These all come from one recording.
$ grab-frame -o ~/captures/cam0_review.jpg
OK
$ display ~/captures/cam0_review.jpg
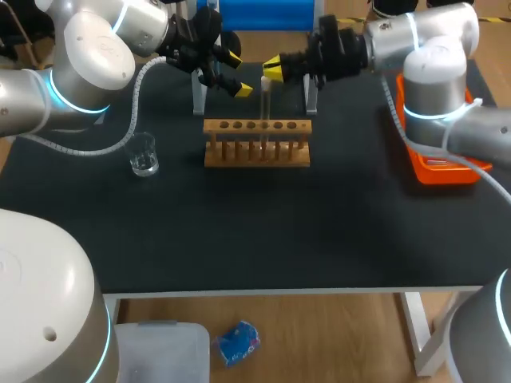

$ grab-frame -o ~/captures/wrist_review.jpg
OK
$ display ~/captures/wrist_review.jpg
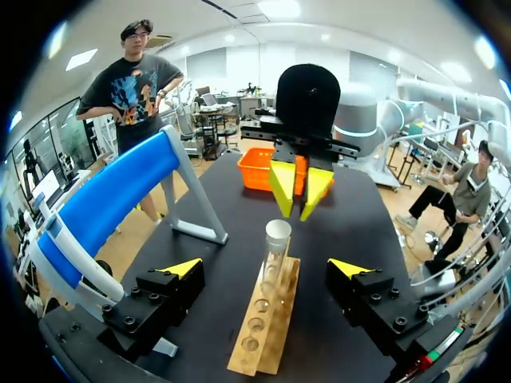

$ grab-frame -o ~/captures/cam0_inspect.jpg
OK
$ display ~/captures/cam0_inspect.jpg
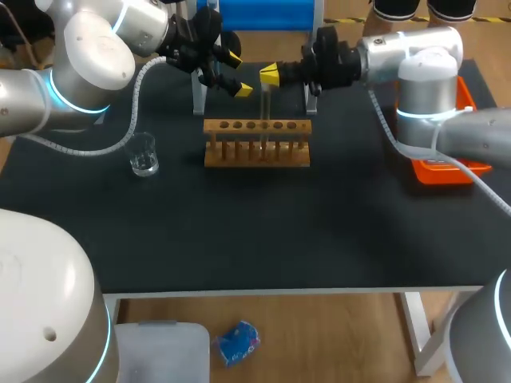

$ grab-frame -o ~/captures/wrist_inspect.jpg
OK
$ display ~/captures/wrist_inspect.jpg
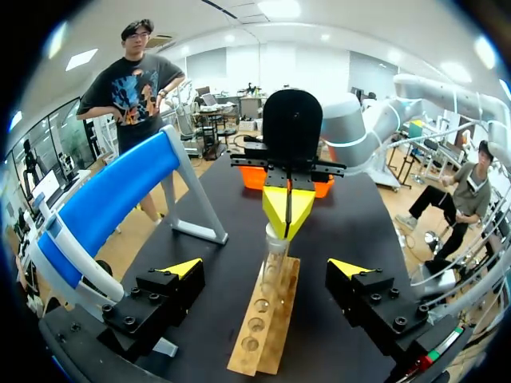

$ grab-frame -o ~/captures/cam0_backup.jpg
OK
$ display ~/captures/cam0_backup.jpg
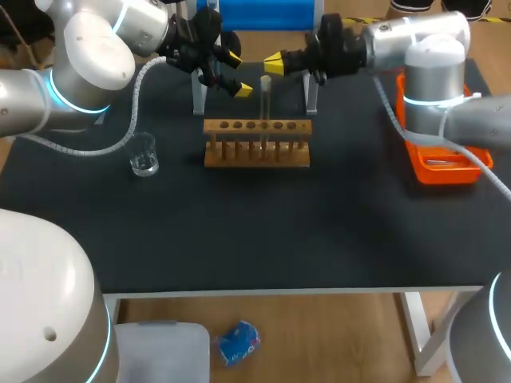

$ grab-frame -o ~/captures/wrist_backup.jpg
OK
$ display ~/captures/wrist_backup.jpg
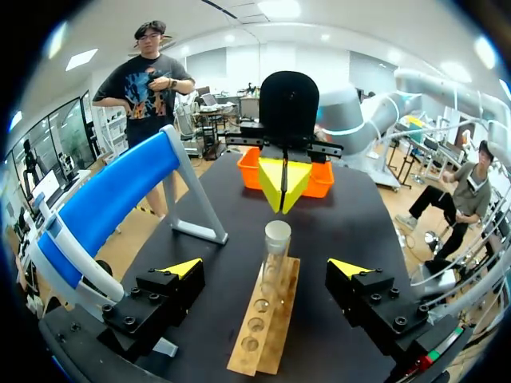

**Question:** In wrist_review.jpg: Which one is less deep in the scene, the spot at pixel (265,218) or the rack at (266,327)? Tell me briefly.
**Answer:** The rack at (266,327) sits closer.

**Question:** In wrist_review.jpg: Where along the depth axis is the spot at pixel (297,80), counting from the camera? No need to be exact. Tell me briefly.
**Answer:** The camera is 137 millimeters from the spot at pixel (297,80).

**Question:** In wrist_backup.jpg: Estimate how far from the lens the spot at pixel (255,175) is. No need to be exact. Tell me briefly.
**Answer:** I'd say 506 millimeters.

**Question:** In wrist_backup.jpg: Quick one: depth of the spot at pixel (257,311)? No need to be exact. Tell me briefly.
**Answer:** Estimated at 196 millimeters.

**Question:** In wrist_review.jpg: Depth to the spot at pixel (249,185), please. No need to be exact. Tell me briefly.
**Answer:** The camera is 550 millimeters from the spot at pixel (249,185).

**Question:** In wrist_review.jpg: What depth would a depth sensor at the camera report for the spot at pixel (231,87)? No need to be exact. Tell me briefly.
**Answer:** Around 4457 millimeters.

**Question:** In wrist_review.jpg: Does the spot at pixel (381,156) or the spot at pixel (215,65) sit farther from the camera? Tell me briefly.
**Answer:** The spot at pixel (215,65) is deeper.

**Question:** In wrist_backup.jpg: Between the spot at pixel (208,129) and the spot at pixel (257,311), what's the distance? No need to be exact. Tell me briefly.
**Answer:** It comes to 2791 millimeters.

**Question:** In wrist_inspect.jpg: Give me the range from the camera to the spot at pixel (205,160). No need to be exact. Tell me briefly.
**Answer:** I'd say 2446 millimeters.

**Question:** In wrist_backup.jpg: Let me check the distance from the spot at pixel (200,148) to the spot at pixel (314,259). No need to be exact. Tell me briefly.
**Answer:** About 2513 millimeters, straight-line.

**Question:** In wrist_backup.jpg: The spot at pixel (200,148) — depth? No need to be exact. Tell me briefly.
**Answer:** That's 2416 millimeters.

